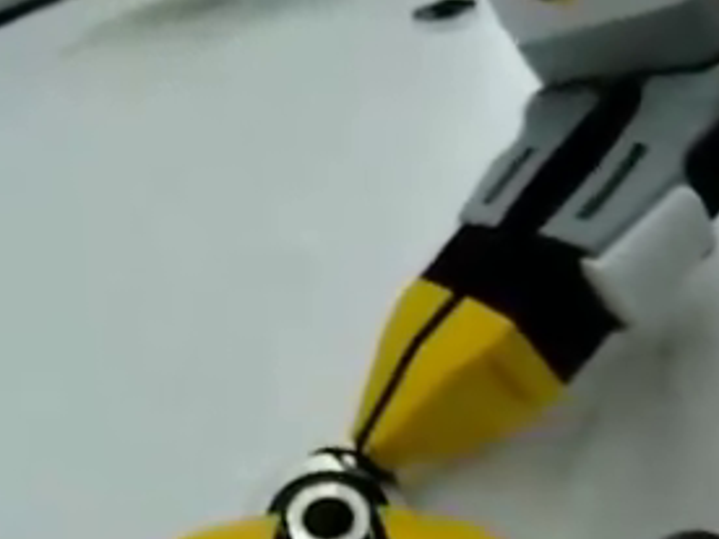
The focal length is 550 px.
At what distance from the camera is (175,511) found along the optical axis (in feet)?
0.47

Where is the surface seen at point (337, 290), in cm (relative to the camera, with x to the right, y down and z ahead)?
(-0.9, 0.8, 21.6)

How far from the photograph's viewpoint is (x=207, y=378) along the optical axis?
0.18 m

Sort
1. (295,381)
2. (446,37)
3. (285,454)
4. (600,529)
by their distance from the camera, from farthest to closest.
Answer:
(446,37)
(295,381)
(285,454)
(600,529)

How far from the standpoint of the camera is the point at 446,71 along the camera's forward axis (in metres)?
0.41

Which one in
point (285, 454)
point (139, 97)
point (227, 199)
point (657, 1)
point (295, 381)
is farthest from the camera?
point (139, 97)

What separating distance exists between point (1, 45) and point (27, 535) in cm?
84.3

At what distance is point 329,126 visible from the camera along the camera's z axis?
13.22 inches

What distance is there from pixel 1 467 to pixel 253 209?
0.541 ft

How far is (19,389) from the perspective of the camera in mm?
176

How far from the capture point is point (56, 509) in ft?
0.46

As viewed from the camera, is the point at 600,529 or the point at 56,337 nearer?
the point at 600,529

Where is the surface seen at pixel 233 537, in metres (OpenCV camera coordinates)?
(-0.024, 0.052, 0.097)

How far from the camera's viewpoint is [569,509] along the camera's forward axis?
0.14 meters

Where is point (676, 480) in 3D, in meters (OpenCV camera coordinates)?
(0.099, 0.065, 0.143)

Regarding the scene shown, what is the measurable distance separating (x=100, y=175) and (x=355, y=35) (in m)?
0.31

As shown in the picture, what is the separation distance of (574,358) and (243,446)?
10.0cm

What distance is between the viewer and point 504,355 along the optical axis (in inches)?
4.55

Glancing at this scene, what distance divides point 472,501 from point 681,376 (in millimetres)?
93

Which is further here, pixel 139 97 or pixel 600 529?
pixel 139 97

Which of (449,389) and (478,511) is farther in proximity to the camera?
(478,511)

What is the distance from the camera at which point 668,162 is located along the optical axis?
110 millimetres

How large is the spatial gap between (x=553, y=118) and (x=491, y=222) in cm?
4.3
